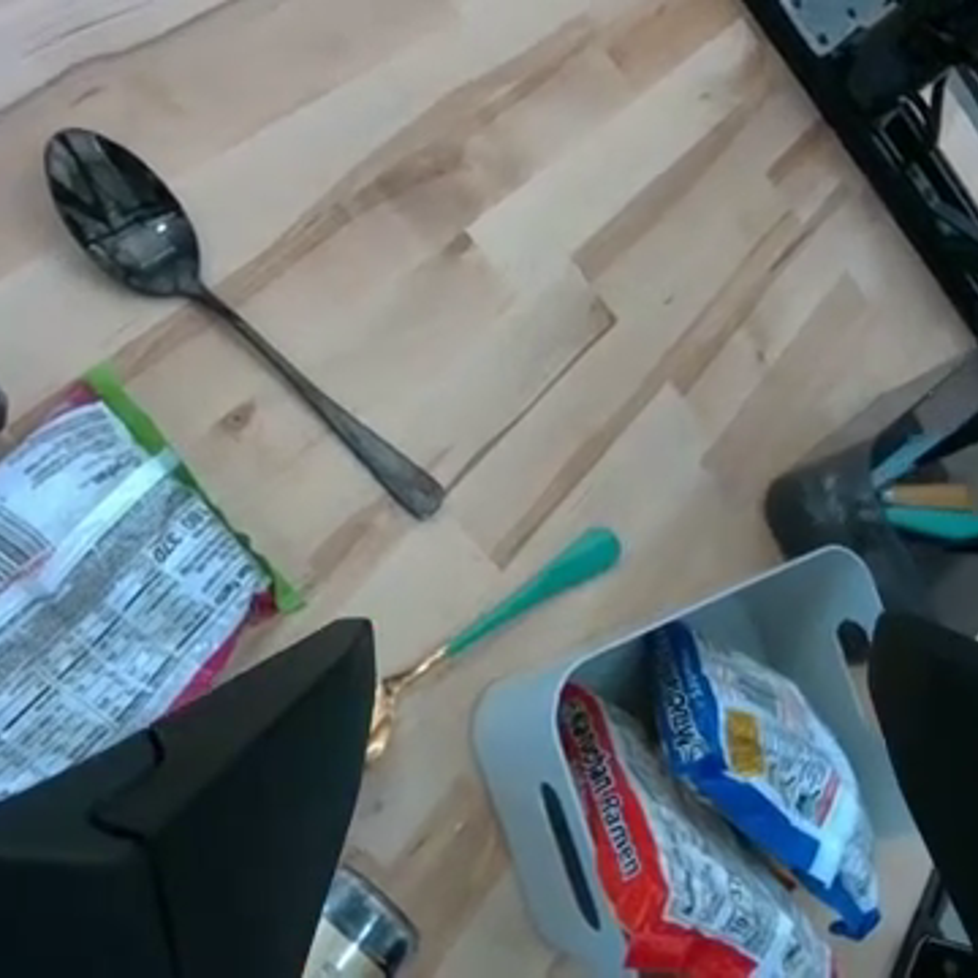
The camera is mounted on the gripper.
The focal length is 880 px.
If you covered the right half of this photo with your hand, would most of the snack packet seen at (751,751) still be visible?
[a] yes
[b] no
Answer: b
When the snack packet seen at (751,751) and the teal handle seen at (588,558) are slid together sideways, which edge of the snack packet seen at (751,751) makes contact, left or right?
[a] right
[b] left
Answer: b
